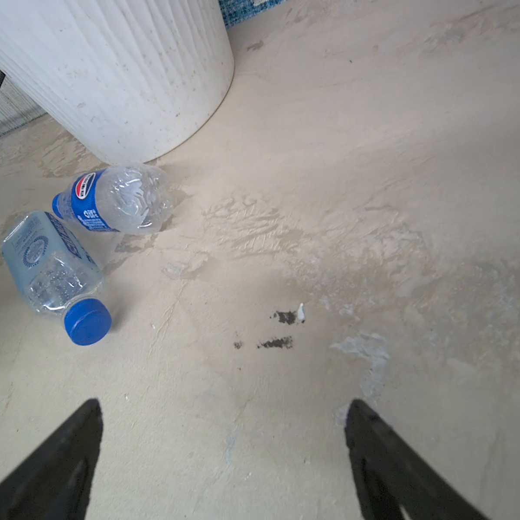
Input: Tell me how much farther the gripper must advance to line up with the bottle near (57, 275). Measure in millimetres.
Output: about 146 mm
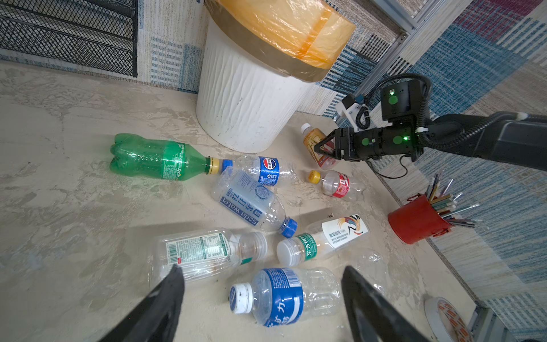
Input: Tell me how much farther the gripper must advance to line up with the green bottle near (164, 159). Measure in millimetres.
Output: about 208 mm
